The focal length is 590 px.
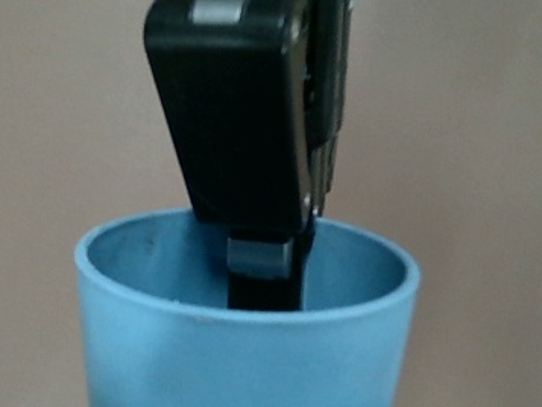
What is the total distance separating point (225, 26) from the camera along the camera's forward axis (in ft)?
0.434

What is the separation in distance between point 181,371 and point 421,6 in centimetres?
59.0

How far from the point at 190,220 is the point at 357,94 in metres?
0.453

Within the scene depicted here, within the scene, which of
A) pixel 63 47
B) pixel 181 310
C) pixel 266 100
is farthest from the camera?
pixel 63 47

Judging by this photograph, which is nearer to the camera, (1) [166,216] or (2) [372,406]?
(2) [372,406]

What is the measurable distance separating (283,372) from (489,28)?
601 mm

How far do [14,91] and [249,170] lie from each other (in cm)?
50.1

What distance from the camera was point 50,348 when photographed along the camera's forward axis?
1.787ft

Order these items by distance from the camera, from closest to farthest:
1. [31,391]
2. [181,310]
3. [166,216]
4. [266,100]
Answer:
[181,310]
[266,100]
[166,216]
[31,391]

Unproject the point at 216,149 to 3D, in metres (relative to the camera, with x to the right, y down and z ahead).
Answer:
(-0.014, -0.014, 0.154)

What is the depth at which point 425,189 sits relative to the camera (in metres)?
0.599

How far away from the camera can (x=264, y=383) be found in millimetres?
120

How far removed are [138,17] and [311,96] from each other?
489 millimetres

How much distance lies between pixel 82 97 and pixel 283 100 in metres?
0.490

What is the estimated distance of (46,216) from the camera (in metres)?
0.563

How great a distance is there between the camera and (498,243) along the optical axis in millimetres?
597

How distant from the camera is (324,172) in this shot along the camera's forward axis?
0.184m

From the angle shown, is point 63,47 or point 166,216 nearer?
point 166,216

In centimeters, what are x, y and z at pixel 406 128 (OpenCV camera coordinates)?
(13.7, -7.6, 60.8)

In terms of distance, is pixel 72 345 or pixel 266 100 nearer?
pixel 266 100

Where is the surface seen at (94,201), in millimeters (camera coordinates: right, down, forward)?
(-172, -2, 570)

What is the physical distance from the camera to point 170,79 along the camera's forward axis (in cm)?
14.1

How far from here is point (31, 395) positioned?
1.760 ft
